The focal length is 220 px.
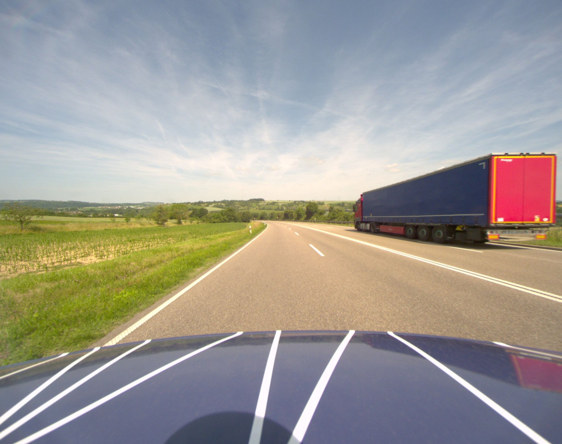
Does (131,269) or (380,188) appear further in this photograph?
(380,188)

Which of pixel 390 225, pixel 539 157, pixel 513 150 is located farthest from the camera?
pixel 390 225

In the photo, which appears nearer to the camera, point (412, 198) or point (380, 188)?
point (412, 198)

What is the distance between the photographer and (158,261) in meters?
8.80

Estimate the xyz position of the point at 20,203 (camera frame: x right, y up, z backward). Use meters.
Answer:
(-38.97, 2.71, -32.05)

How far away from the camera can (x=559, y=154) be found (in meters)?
6.89

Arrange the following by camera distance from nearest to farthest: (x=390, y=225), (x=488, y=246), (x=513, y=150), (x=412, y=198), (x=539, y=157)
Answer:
1. (x=539, y=157)
2. (x=513, y=150)
3. (x=488, y=246)
4. (x=412, y=198)
5. (x=390, y=225)

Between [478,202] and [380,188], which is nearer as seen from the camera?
[478,202]

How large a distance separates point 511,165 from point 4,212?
171ft

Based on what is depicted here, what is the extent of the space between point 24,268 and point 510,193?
18954 mm

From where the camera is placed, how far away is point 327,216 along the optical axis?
61357 millimetres

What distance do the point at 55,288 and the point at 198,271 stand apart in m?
3.48

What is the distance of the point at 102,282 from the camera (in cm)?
589

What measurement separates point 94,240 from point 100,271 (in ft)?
57.6

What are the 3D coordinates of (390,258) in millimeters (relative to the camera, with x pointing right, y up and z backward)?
(4317, -1423, -8600)

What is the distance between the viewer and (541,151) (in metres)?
7.19

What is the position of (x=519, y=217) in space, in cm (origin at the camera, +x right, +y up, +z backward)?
(850, 17, -783)

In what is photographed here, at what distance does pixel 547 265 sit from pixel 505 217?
28.3 feet

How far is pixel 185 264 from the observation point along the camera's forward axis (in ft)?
26.1

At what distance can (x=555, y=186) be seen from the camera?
6714 mm

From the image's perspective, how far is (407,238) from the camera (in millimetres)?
15922

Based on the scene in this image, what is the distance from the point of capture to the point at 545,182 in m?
7.06

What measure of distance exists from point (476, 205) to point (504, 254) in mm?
2217
